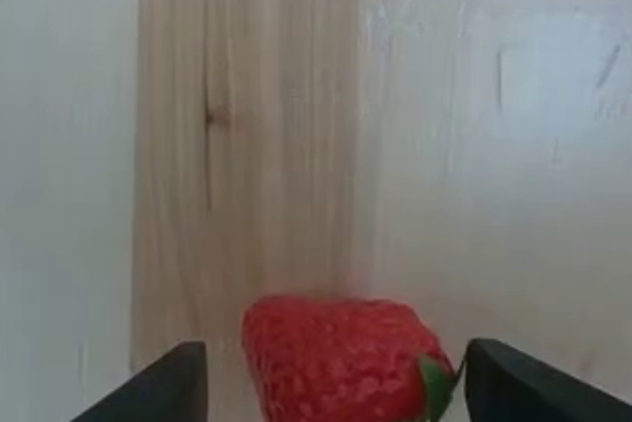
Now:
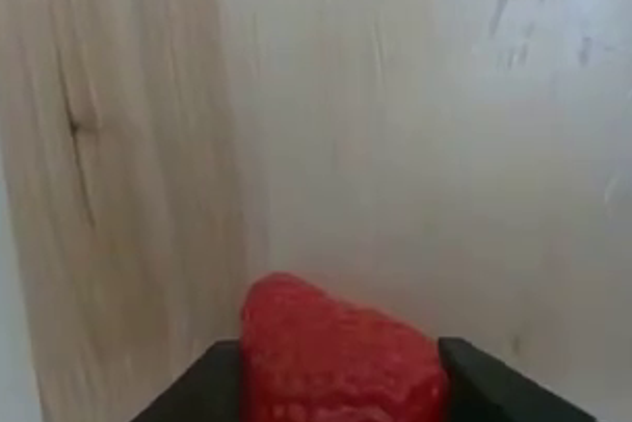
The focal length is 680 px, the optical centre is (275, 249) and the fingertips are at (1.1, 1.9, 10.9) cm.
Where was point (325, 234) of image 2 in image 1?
[426, 247]
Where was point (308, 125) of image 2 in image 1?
[425, 146]
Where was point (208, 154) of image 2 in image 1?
[330, 161]
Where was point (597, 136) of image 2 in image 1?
out of view
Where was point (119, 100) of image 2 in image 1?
[255, 100]
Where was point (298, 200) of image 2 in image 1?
[406, 213]
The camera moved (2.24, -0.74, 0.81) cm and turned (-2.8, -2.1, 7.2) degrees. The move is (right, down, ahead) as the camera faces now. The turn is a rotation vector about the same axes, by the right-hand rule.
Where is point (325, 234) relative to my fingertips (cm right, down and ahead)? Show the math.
Match in image 1: (426, 247)
Lens distortion: small
Corrected for the turn = (426, 247) rotated by (2.8, 2.1, -7.2) degrees = (449, 193)
Shift in x = 449 − 325 = 124 px
Pixels from centre = 449 − 275 = 174 px
Depth = (focal length × move right − pixels from centre × move ahead) ÷ shift = (680 × 2.24 − 174 × 0.81) ÷ 124 = (1523.2 − 140.94) ÷ 124 = 1382.26 ÷ 124 = 11.1 cm
Right of the camera = (x − centre x) × depth ÷ focal length = (325 − 275) × 11.1 ÷ 680 = 0.8 cm
Down from the camera = (y − centre y) × depth ÷ focal length = (234 − 249) × 11.1 ÷ 680 = -0.2 cm
Offset = (right, down, depth) − fingertips = (0.8, -0.2, 11.1) − (1.1, 1.9, 10.9) = (-0.3, -2.1, 0.2) cm
Between the fingers? no
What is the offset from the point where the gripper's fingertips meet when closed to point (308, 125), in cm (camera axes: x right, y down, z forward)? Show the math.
Match in image 1: (425, 146)
Lens distortion: small
Corrected for the turn = (425, 146) rotated by (2.8, 2.1, -7.2) degrees = (436, 91)
Shift in x = 436 − 308 = 128 px
Pixels from centre = 436 − 275 = 161 px
Depth = (focal length × move right − pixels from centre × move ahead) ÷ shift = (680 × 2.24 − 161 × 0.81) ÷ 128 = (1523.2 − 130.41) ÷ 128 = 1392.79 ÷ 128 = 10.9 cm
Right of the camera = (x − centre x) × depth ÷ focal length = (308 − 275) × 10.9 ÷ 680 = 0.5 cm
Down from the camera = (y − centre y) × depth ÷ focal length = (125 − 249) × 10.9 ÷ 680 = -2.0 cm
Offset = (right, down, depth) − fingertips = (0.5, -2.0, 10.9) − (1.1, 1.9, 10.9) = (-0.6, -3.9, 0.0) cm
Between the fingers? no
